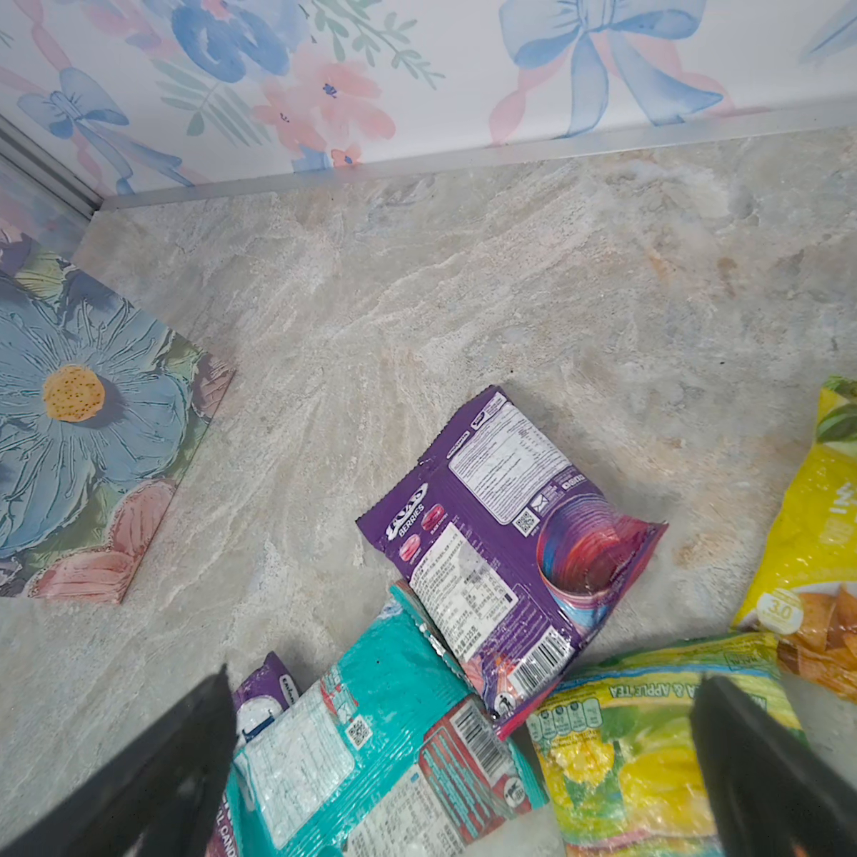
**Seen from the wrist camera, is moving the purple packet at <519, 558> toward the teal packet at <381, 772> a move to the right or to the left?
(A) right (B) left**
(B)

**Is the purple packet at <519, 558> down or up from the teal packet at <381, 772>, going by the image?
(A) down (B) up**
(B)

